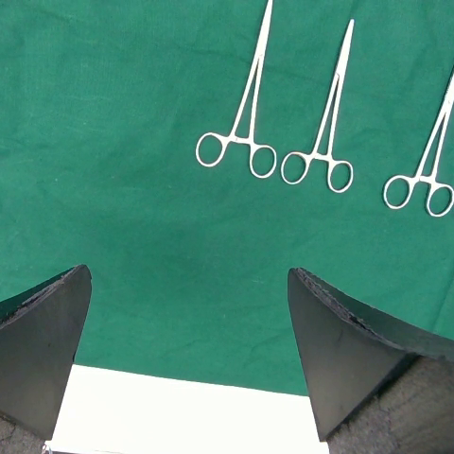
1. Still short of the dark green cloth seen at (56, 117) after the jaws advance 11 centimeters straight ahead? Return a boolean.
True
